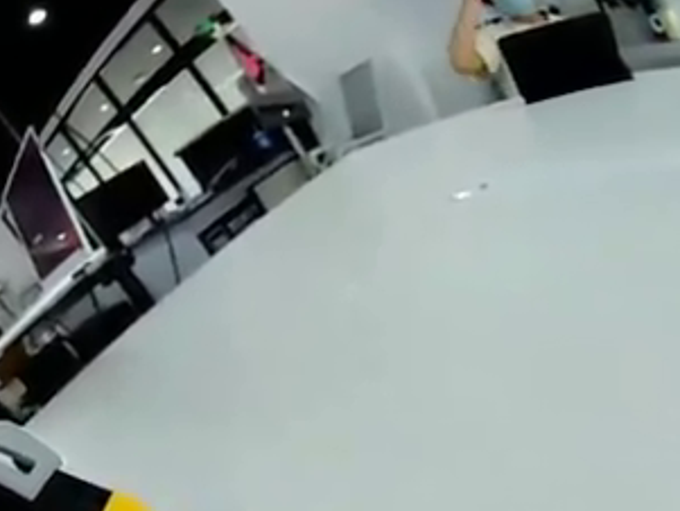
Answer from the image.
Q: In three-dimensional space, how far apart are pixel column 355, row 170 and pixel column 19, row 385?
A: That's roughly 3372 millimetres.
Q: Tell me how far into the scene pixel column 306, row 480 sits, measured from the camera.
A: Roughly 188 millimetres.
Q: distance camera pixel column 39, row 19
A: About 2436 millimetres from the camera.
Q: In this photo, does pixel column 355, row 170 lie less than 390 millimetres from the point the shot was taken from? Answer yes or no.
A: no
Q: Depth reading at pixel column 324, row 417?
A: 227 millimetres from the camera.
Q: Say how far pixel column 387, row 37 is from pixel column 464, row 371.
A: roughly 2196 millimetres
